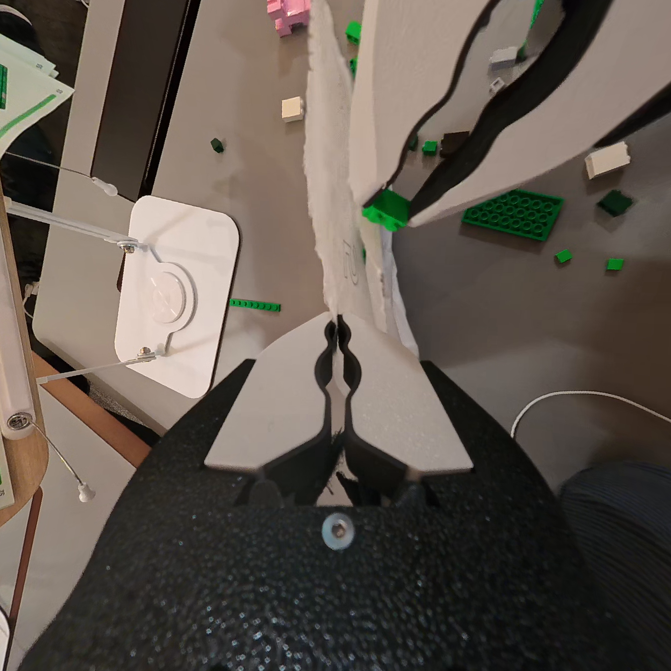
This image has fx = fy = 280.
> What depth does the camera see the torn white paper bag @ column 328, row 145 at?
About 10.5 cm
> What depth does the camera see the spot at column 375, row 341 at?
About 10.5 cm
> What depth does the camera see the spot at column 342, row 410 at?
About 28.4 cm
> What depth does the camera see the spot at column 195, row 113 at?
About 31.9 cm
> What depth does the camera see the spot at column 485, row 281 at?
About 23.9 cm
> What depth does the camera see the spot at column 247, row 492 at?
About 5.9 cm
